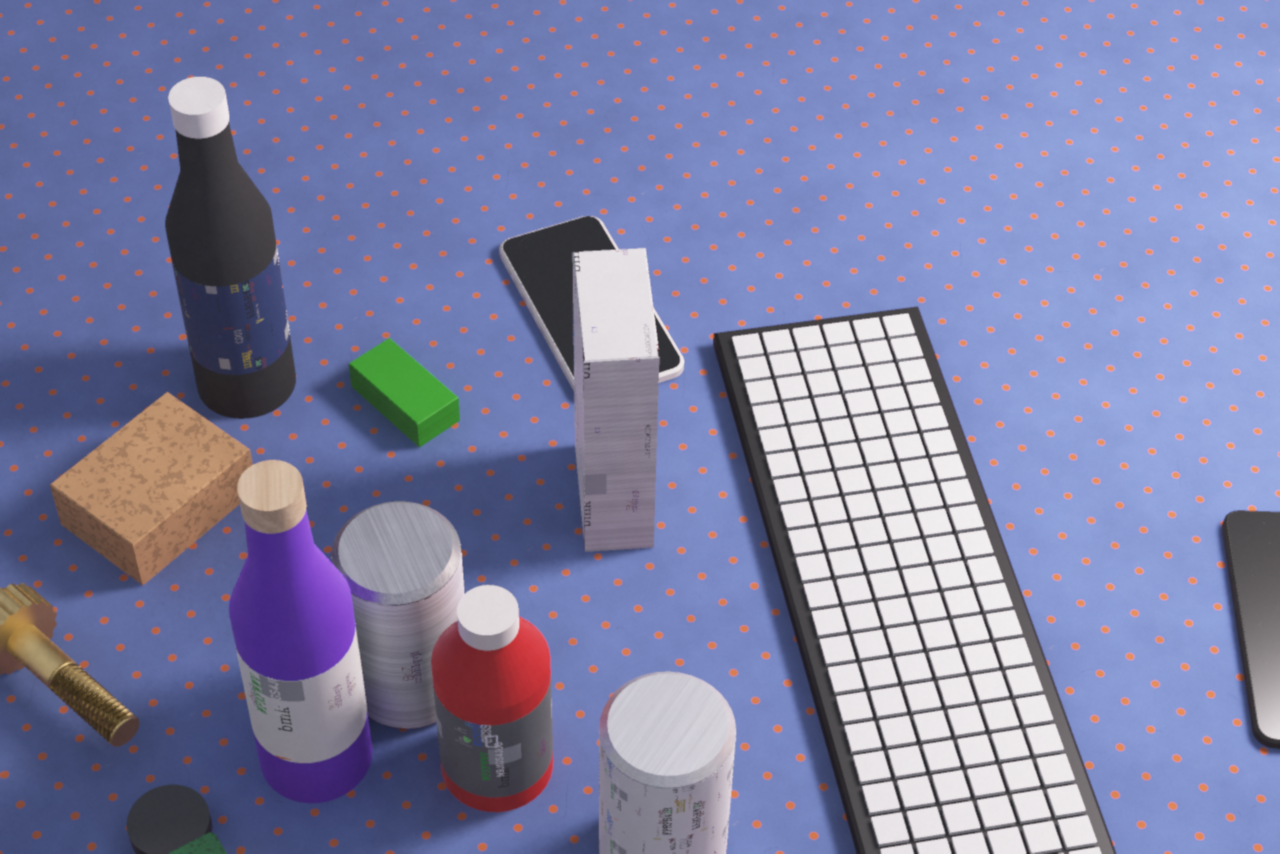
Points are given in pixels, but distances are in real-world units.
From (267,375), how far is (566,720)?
286 mm

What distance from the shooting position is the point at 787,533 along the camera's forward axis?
1340 millimetres

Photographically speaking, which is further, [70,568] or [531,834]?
[70,568]

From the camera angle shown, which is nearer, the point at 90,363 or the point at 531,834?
the point at 531,834

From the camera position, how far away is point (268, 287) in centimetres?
134.1

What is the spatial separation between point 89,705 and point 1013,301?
2.037 ft

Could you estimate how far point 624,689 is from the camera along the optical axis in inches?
44.90

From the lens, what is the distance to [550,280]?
1.47 m

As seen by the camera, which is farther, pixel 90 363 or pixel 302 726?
pixel 90 363

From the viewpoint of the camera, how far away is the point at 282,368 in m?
1.40

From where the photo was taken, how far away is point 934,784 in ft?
4.04

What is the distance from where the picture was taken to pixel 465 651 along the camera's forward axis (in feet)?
3.79

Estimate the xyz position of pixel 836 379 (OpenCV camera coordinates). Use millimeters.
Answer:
(119, -29, 1416)

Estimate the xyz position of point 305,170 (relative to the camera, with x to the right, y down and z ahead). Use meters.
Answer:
(-0.220, -0.169, 1.546)

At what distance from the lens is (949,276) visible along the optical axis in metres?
1.49

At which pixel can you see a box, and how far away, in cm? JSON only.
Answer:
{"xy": [152, 487], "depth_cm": 132.4}

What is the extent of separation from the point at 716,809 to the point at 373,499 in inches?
12.94

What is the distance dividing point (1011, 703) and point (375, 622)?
0.35 meters

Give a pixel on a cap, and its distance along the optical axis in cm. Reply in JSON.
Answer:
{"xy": [167, 819], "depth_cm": 121.7}
